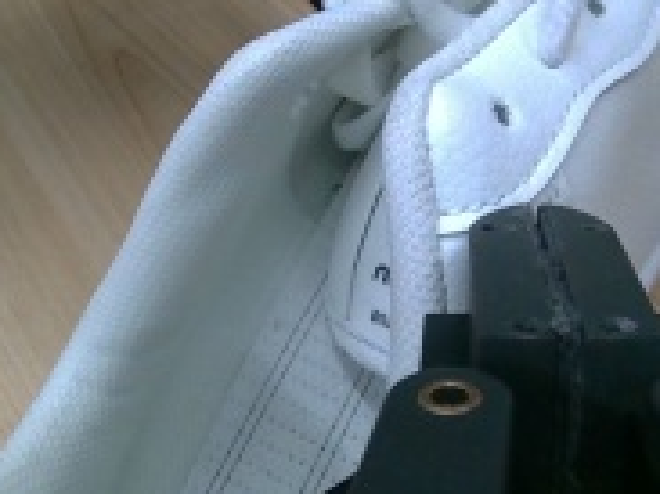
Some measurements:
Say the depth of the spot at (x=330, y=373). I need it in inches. 6.8
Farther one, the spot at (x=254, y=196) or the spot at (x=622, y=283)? spot at (x=254, y=196)
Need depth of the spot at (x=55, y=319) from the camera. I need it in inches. 9.7
